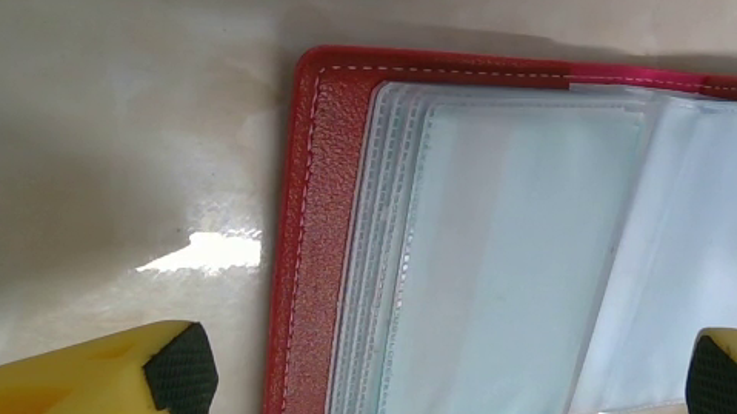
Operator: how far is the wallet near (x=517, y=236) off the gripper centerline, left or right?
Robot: 14 mm to the right
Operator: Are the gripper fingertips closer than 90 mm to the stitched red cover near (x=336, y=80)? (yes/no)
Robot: yes
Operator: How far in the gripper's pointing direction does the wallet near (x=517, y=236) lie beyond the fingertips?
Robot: 35 mm
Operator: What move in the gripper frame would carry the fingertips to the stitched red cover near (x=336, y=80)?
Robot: 19 mm to the left, then 35 mm up, then 26 mm forward
